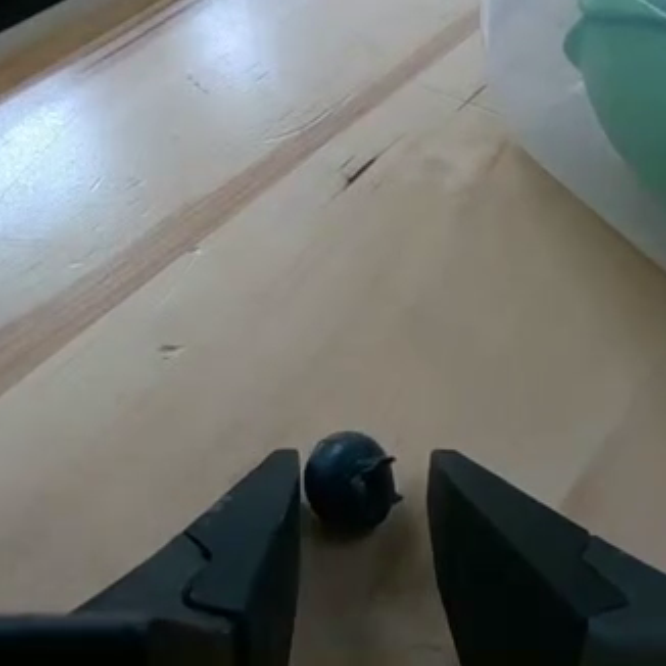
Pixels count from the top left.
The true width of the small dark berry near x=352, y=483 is 0.016 m.
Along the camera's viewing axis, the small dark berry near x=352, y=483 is 0.105 m out.
